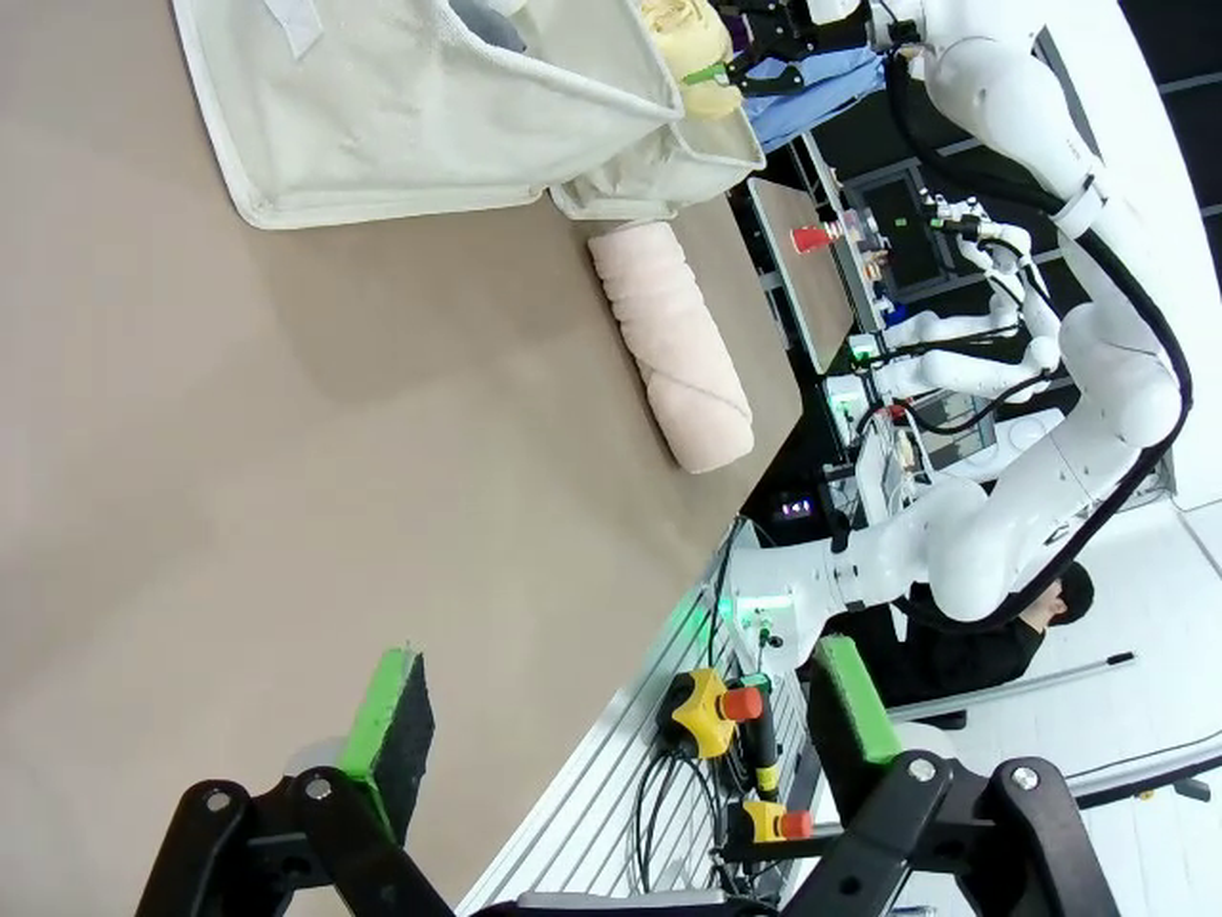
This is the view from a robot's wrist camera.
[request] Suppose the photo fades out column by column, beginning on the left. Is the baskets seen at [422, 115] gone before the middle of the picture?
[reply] Yes
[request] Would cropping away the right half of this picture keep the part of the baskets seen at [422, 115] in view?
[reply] Yes
